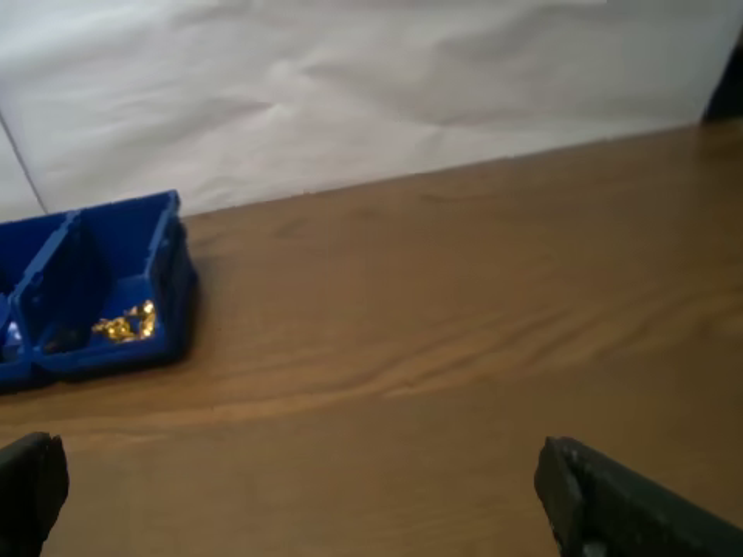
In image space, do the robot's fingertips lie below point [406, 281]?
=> yes
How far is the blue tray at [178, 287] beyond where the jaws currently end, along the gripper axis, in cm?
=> 28.7
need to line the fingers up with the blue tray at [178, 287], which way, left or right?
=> left
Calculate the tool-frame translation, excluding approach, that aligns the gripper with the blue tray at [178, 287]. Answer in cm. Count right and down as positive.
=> (-11.0, 12.5)
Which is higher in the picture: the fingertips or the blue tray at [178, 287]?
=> the blue tray at [178, 287]
